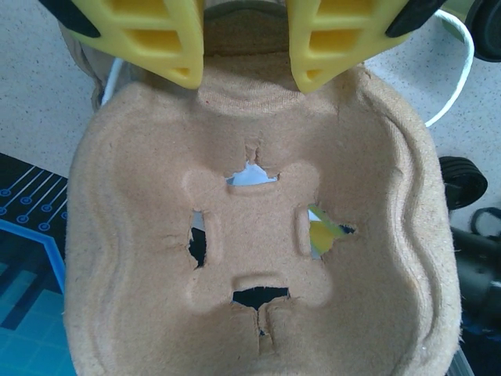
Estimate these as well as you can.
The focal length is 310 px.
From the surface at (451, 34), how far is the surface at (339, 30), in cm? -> Roughly 47.1 cm.
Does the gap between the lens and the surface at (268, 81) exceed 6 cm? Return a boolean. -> True
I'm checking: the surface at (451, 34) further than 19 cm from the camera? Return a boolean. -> True
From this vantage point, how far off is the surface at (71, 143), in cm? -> The surface at (71, 143) sits about 58.0 cm away.
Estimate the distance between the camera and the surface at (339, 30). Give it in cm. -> Somewhere near 7.2 cm.
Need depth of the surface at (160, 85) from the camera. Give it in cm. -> It's 9.6 cm away.
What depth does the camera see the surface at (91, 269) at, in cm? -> It's about 8.1 cm away.
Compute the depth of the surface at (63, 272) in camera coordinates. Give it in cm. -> Somewhere near 50.3 cm.
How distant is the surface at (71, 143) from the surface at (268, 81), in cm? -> I get 60.2 cm.
